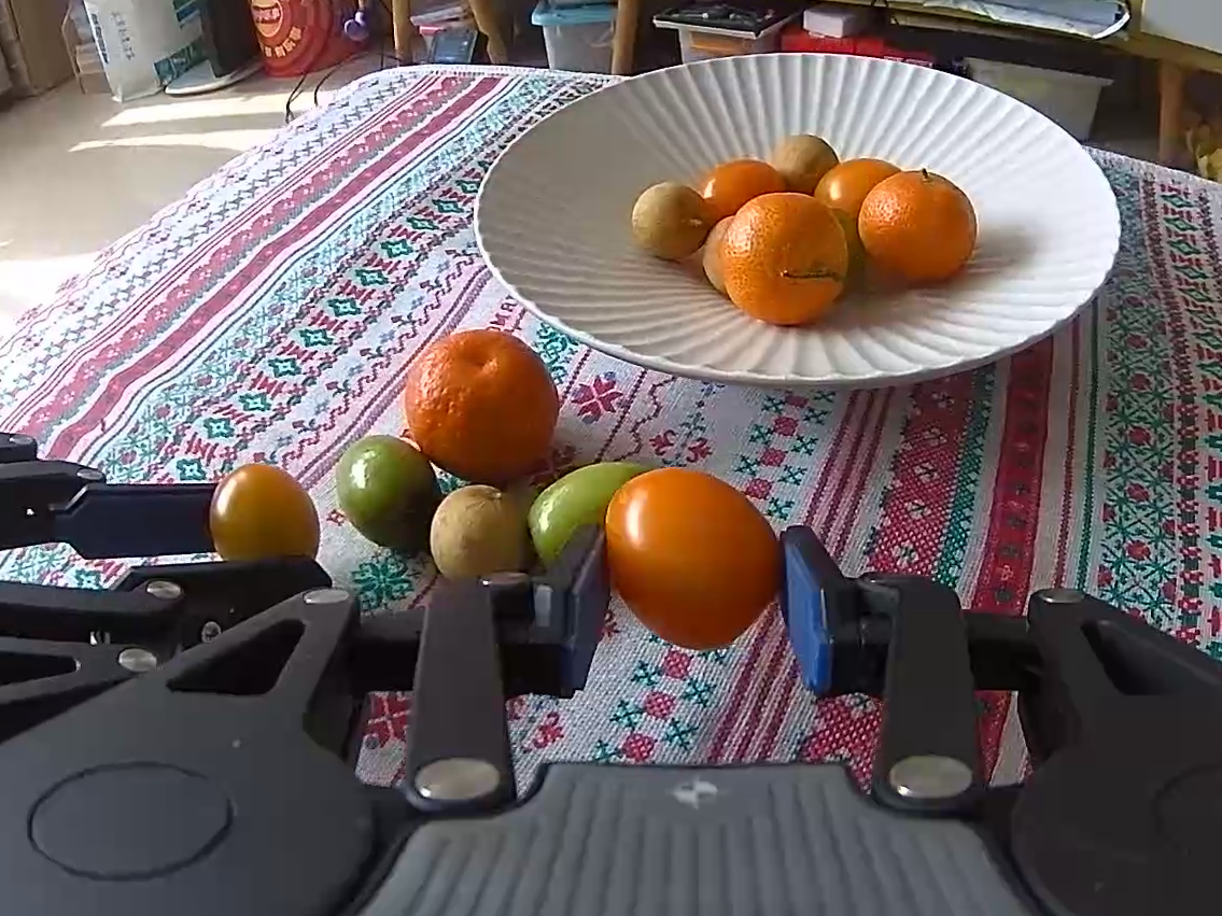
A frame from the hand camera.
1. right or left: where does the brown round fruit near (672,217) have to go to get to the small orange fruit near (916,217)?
right
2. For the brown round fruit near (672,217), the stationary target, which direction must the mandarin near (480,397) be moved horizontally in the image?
right
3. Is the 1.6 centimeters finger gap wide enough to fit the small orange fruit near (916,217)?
nope
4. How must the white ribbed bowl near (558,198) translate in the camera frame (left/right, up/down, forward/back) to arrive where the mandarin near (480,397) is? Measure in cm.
left by 0.7 centimeters, down by 6.5 centimeters, back by 7.5 centimeters
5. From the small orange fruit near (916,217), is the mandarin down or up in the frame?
down
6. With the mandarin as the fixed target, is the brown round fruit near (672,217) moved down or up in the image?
down
